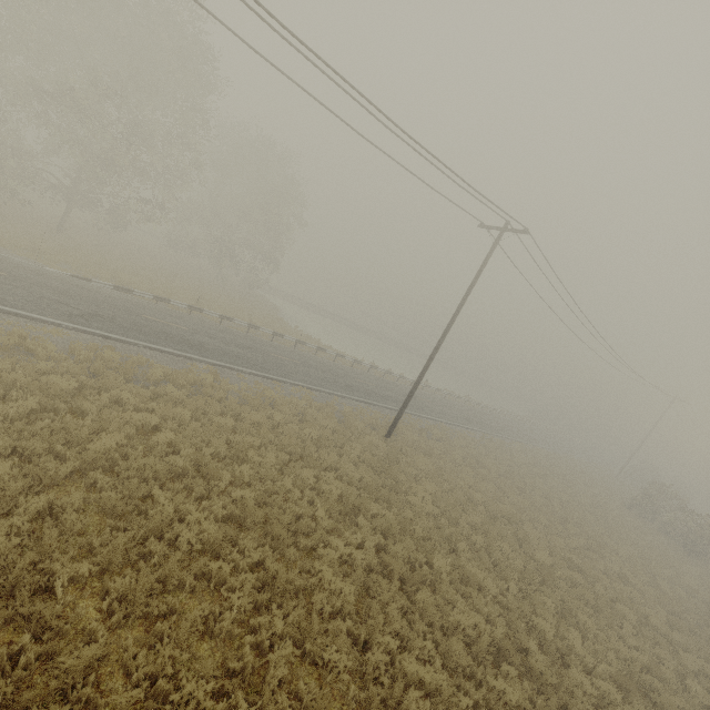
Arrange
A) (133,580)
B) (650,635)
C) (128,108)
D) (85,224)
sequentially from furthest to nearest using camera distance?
(85,224), (128,108), (650,635), (133,580)

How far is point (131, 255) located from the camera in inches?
1233

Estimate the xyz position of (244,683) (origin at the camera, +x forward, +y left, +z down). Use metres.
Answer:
(5.73, 1.78, 5.31)

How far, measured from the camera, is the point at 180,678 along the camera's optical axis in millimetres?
5457

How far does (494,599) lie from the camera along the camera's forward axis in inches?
429

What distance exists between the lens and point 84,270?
2097 centimetres

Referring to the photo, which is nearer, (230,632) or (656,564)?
(230,632)

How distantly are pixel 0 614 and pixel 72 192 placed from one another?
31103 millimetres

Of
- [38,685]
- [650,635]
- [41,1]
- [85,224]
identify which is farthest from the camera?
[85,224]

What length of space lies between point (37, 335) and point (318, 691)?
44.1 ft

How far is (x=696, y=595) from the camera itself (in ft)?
60.8

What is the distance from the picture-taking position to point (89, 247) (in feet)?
87.6

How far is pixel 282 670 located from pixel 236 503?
13.1 feet

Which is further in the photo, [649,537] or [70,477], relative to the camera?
[649,537]

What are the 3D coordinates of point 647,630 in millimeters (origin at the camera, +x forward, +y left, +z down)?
(12406, -10216, 9634)

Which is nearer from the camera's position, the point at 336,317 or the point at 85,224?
the point at 85,224

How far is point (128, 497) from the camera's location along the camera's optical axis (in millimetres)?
7820

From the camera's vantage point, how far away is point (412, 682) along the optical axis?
22.9 ft

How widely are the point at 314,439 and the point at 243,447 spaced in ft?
12.8

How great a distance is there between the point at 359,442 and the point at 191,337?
10.3 metres

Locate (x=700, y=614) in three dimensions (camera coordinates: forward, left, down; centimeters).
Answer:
(1691, -1646, 1234)

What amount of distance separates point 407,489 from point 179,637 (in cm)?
983

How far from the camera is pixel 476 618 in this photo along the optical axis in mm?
8750
